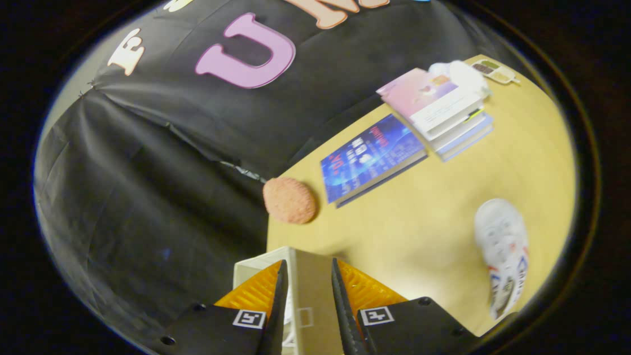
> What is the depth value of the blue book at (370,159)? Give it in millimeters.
Somewhere near 418 mm.
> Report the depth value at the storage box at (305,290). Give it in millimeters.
Its depth is about 211 mm.
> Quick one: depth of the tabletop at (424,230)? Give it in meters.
It's 0.280 m away.
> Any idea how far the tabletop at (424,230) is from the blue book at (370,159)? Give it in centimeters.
Roughly 21.8 cm in a straight line.
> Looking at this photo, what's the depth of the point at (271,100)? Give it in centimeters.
61.7 cm from the camera.
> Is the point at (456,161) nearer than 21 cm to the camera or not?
no
